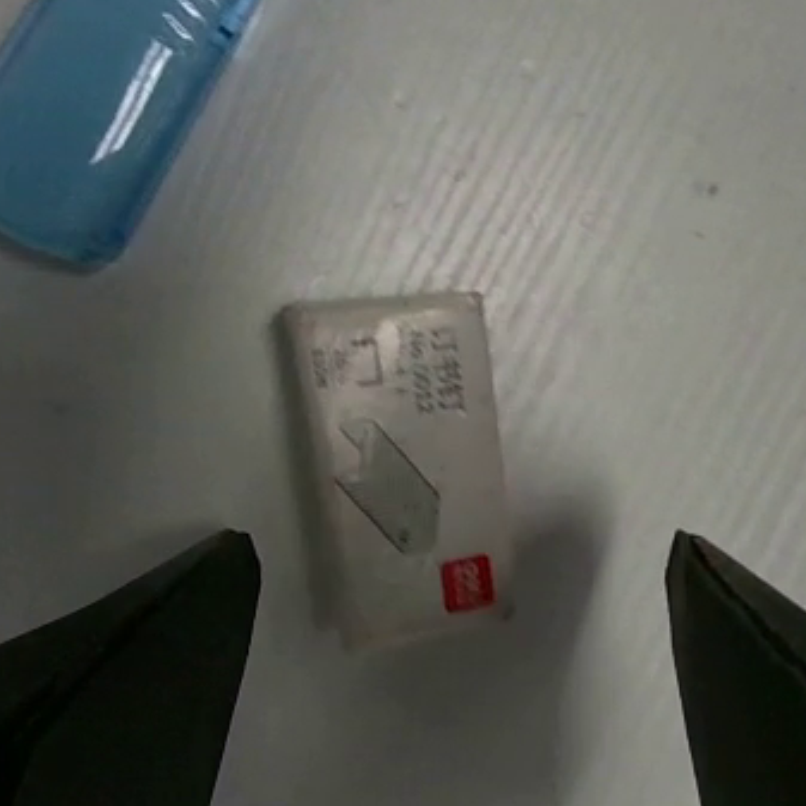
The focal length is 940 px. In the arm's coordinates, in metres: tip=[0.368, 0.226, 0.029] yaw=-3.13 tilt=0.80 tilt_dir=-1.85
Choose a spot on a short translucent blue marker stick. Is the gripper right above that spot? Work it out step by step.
Short translucent blue marker stick: at (63, 139)
Where the gripper would land: (458, 556)
Offset right in the picture ~ -0.055 m
Offset up in the picture ~ 0.062 m
Picture right, in the arm's axes = (cos(yaw), sin(yaw)) = (cos(-3.13), sin(-3.13)) = (-1.000, -0.012)
Picture up, in the arm's axes = (-sin(yaw), cos(yaw)) = (0.012, -1.000)
Move = offset right * picture right + offset up * picture up = -0.055 * (-1.000, -0.012) + 0.062 * (0.012, -1.000) = (0.056, -0.061) m
Goal = tip + move = (0.368, 0.226) + (0.056, -0.061) = (0.424, 0.165) m
Length of the move = sqrt(0.056**2 + (-0.061)**2) = 0.083 m
Lined up (within 0.02 m)? 0.083 >= 0.02, so no
